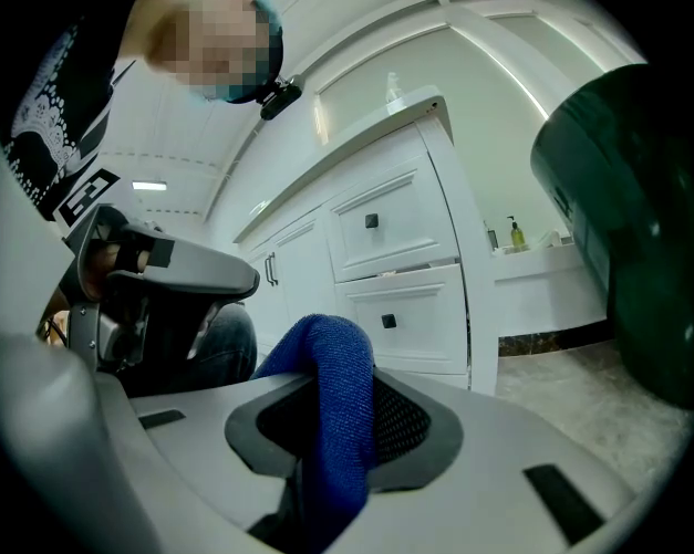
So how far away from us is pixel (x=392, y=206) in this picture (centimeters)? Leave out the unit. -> 33.7
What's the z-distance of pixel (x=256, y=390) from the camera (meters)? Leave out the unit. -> 0.062
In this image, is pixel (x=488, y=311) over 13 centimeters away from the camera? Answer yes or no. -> Yes.
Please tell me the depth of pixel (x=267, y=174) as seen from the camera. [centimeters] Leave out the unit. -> 161.6
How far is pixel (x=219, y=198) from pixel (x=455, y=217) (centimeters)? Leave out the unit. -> 407.5
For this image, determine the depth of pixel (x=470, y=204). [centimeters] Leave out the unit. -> 24.5
